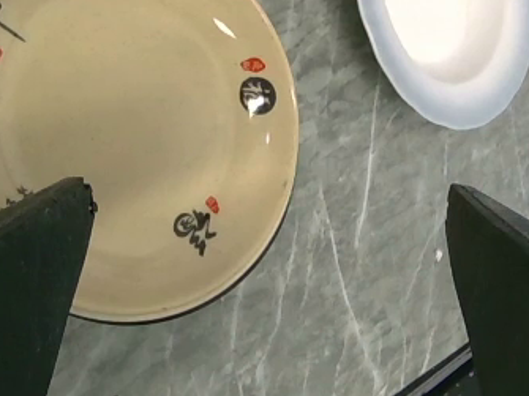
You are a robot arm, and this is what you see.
[request] Which sideways direction is toward the tan plate near (x=112, y=59) for the gripper, left or right?
[reply] left
[request] fingertips past the tan plate near (x=112, y=59) after moving the gripper 20cm forward? Return a boolean.
[reply] true
